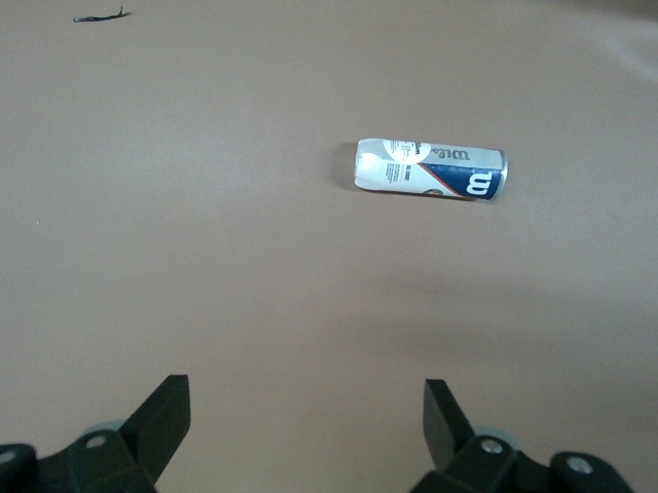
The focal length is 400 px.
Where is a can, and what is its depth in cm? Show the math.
Location: (407, 166)
Endpoints: (356, 162), (505, 175)
Span in pixels = sqrt((505 - 356)^2 + (175 - 162)^2) = 150 px
Physical span: about 21.4 cm
Distance = focal length * physical span / span in pixels = 400 * 21.4 / 150 = 57.1 cm
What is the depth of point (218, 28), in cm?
61.5
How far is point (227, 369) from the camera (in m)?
0.666
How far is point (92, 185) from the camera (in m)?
0.635
